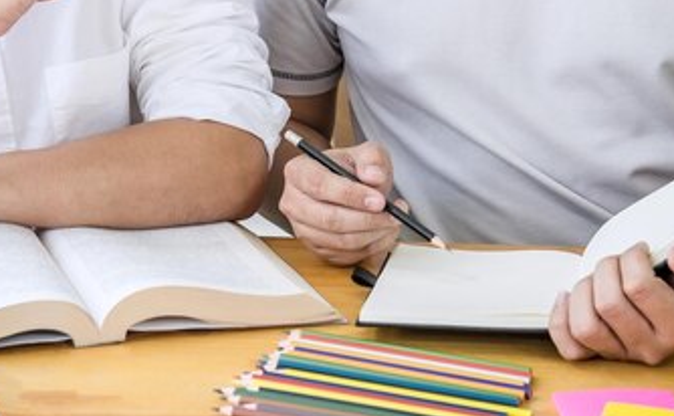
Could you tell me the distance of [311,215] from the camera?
4.70 feet

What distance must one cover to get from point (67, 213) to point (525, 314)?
0.44 metres

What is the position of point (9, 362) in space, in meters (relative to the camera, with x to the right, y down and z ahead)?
(-0.26, 0.12, 1.20)

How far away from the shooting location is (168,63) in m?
1.63

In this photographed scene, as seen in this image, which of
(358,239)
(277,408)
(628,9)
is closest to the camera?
(277,408)

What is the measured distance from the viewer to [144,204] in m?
1.47

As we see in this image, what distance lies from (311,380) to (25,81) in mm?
642

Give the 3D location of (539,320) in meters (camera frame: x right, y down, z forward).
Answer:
(0.17, 0.09, 1.28)

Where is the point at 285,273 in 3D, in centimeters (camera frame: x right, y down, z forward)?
(-5, 6, 136)

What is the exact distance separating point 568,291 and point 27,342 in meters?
0.44

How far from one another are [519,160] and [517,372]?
0.60 metres

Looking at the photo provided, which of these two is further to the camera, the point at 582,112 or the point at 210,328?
the point at 582,112

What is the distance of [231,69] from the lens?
1.60m

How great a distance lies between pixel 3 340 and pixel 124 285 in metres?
0.11

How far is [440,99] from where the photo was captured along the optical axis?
1.78m

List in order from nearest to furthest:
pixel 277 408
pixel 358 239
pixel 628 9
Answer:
pixel 277 408
pixel 358 239
pixel 628 9

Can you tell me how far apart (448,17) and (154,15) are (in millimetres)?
337

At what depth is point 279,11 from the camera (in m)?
1.84

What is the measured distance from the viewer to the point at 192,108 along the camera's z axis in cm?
156

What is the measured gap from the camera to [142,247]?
138 cm

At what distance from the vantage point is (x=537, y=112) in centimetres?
175

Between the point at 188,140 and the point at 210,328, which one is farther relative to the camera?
the point at 188,140

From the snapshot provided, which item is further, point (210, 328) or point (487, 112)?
point (487, 112)
